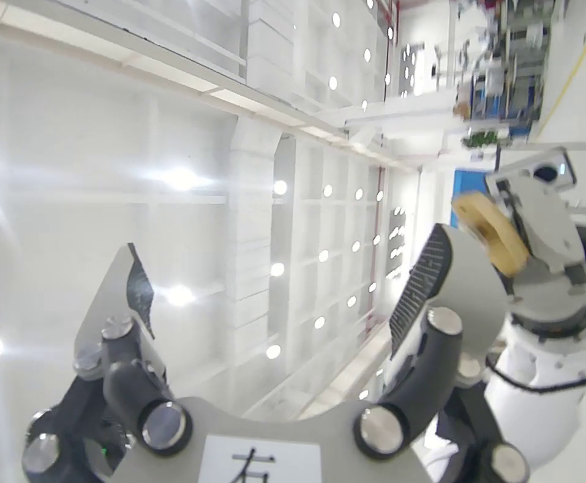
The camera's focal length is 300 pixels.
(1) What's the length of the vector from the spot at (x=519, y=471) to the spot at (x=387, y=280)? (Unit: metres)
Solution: 8.69
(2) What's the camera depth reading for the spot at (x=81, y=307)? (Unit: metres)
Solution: 2.70
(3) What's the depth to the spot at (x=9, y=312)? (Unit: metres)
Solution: 2.25
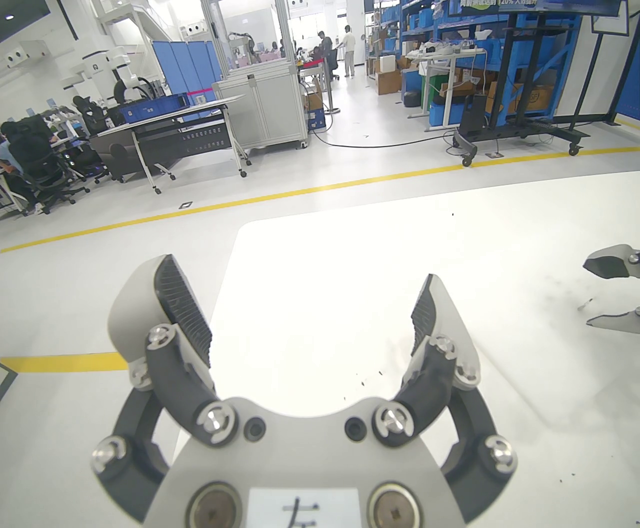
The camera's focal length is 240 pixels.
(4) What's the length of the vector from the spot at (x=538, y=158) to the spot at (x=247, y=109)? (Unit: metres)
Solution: 2.86
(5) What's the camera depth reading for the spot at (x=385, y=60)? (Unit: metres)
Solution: 4.34
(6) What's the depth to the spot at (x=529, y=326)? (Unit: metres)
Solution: 0.27
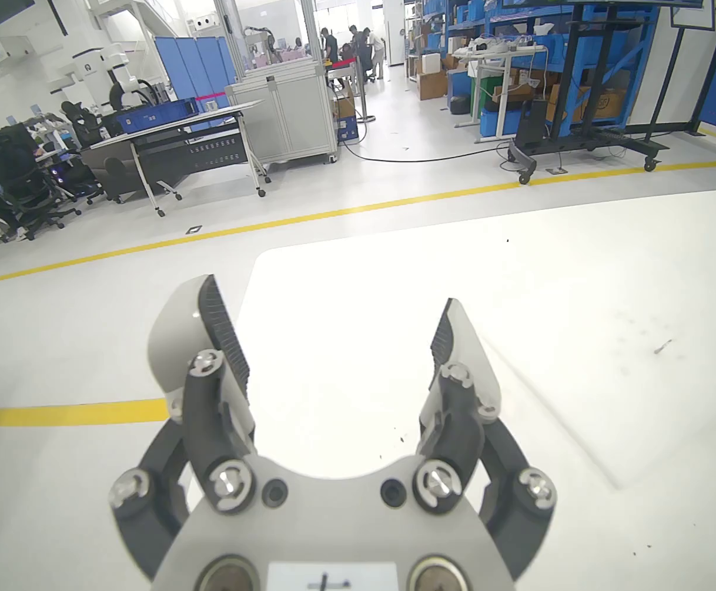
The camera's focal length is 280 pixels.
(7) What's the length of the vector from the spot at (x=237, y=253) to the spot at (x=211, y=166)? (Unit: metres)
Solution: 1.19
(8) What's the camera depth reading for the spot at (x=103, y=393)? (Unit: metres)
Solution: 1.19
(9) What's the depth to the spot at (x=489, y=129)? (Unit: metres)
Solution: 2.78
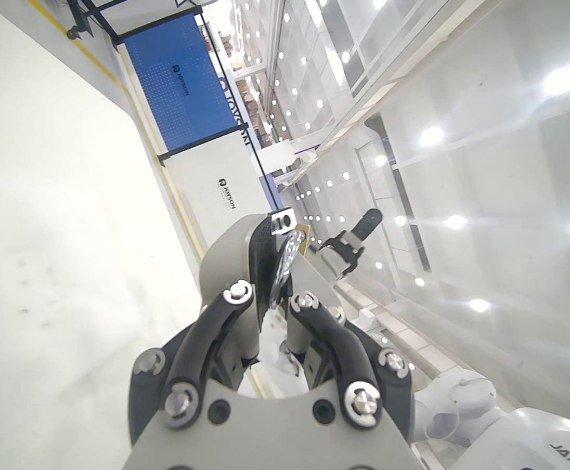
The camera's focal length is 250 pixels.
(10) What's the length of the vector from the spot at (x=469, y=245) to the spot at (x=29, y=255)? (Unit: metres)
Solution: 5.44
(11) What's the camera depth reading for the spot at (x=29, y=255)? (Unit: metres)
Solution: 0.22
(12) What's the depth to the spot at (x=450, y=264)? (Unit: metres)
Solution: 4.94
